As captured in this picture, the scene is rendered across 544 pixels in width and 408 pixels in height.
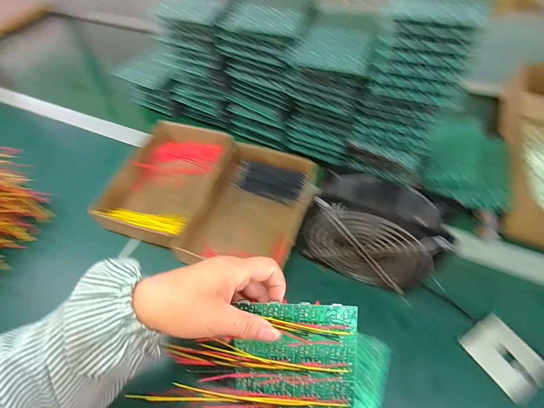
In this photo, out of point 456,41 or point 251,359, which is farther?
point 456,41

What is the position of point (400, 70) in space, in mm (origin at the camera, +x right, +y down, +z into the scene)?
(162, -171, 398)

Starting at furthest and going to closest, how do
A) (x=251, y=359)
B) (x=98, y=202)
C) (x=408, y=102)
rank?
(x=98, y=202) → (x=408, y=102) → (x=251, y=359)

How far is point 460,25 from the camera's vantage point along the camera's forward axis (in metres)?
0.354

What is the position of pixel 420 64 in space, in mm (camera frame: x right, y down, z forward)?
(183, -173, 388)

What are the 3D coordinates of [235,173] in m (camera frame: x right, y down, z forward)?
(-0.066, -0.054, 0.522)

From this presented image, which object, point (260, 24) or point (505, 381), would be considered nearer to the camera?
point (505, 381)

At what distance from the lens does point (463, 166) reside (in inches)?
20.49

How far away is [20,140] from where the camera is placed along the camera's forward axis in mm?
568

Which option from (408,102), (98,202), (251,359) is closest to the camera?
(251,359)

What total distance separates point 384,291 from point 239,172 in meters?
0.298

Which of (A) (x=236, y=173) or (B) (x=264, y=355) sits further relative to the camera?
(A) (x=236, y=173)

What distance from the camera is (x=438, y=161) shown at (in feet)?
1.776

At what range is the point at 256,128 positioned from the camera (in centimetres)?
58.4

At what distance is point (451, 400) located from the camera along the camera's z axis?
0.337 m

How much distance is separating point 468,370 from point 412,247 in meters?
0.170

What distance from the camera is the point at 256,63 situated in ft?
1.567

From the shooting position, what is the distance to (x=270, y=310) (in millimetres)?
249

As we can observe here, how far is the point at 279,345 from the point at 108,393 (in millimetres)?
174

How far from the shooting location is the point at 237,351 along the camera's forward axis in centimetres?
25.6

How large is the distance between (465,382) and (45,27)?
1592 millimetres

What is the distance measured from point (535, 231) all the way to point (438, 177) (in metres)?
0.153

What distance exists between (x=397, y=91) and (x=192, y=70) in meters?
0.347
